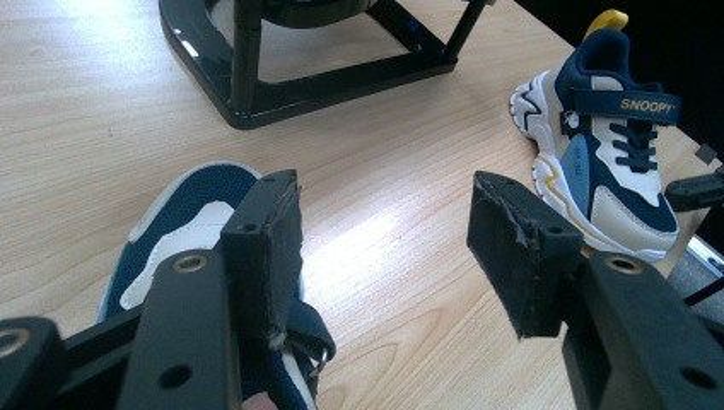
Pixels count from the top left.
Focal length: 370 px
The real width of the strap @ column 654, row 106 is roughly 2.1 centimetres.
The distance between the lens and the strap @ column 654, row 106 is 28.4 centimetres.
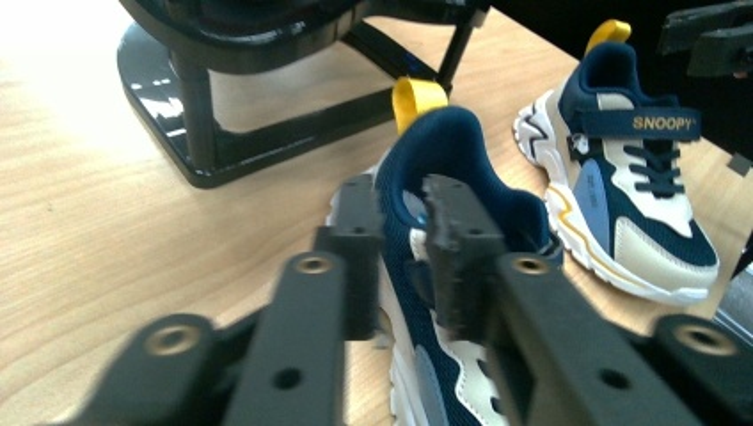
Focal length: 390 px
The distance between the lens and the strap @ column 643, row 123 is 26.1 centimetres.
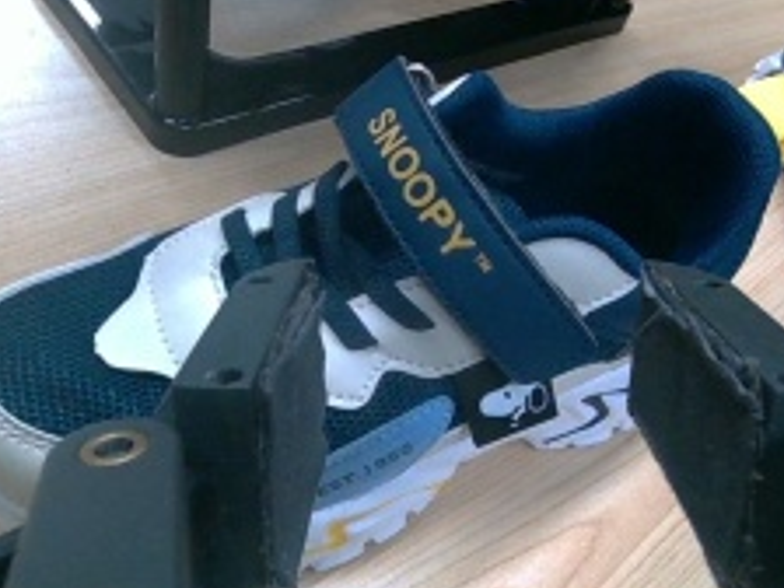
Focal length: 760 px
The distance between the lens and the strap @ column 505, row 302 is 16.0 centimetres.
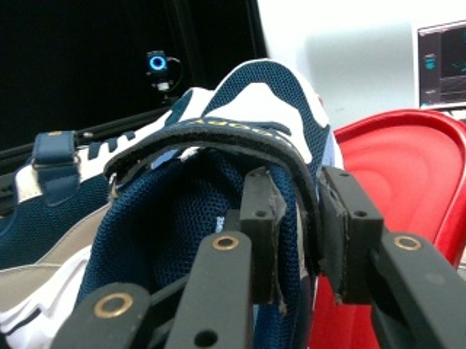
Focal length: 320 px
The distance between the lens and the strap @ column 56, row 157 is 18.1 centimetres.
